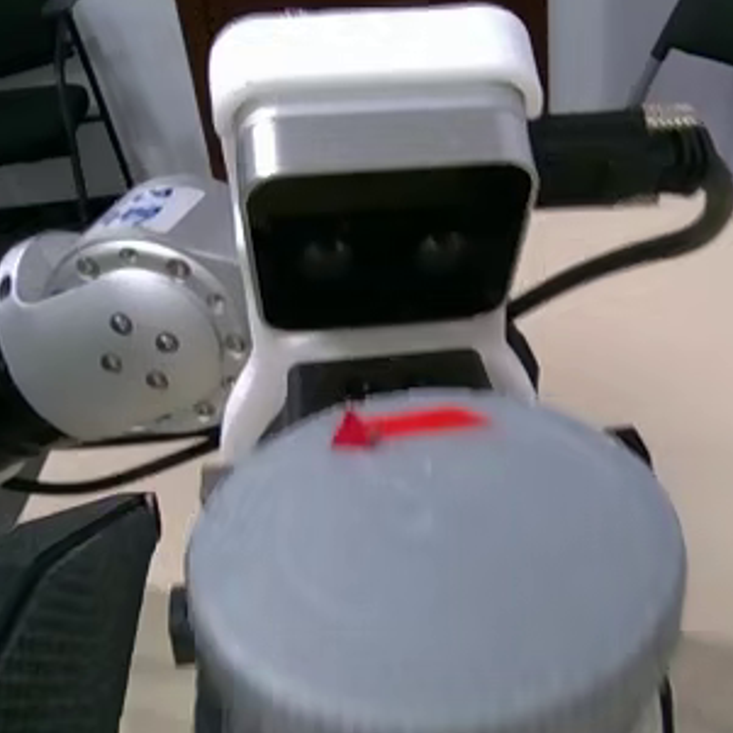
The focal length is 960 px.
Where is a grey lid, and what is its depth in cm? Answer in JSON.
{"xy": [446, 607], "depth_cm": 7.8}
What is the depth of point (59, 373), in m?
0.250
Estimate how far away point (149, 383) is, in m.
0.252
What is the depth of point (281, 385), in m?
0.164
